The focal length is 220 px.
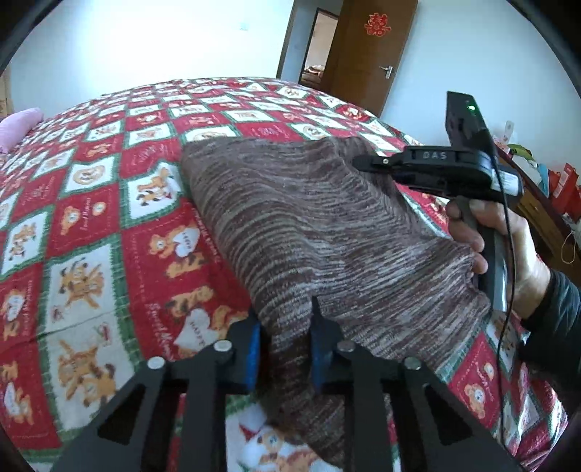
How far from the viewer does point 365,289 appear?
13.7 centimetres

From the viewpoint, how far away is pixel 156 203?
192 mm

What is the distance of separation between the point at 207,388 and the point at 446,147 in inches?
8.59

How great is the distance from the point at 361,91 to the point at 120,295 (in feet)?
8.715

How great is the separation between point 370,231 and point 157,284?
171mm

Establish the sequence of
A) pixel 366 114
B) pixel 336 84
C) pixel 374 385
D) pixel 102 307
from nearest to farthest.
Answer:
pixel 374 385, pixel 102 307, pixel 366 114, pixel 336 84

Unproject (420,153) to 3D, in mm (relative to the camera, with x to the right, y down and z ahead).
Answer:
(118, -80, 153)

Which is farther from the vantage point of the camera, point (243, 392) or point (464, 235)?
point (464, 235)

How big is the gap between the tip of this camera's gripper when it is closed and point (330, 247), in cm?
5.2

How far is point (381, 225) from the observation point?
7.20 inches

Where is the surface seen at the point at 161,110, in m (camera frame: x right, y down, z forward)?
(-0.283, -0.314, 0.383)

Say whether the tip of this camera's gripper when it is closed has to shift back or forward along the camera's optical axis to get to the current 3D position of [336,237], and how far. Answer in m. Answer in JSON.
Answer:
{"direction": "forward", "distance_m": 0.029}

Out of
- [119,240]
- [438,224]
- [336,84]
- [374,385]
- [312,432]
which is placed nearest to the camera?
[374,385]

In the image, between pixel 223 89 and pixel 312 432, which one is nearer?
pixel 312 432

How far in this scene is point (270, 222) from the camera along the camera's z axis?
137 millimetres

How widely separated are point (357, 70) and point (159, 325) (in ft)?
9.007

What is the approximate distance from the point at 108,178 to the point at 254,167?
20.1cm

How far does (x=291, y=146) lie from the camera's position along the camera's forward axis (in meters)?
0.243

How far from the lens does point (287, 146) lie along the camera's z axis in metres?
0.241

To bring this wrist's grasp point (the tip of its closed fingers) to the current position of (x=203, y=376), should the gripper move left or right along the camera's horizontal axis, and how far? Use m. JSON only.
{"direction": "left", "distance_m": 0.026}

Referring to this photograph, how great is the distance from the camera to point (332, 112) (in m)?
0.566

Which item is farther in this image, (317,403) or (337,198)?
(337,198)

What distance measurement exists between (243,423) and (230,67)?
225.6 centimetres

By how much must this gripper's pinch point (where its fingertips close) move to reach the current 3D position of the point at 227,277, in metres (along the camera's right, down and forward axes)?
(-0.041, -0.013, 0.026)

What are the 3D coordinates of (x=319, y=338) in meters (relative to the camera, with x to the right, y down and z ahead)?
(0.015, 0.038, 0.087)

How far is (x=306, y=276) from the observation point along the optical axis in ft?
0.391

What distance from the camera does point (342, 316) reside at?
122 mm
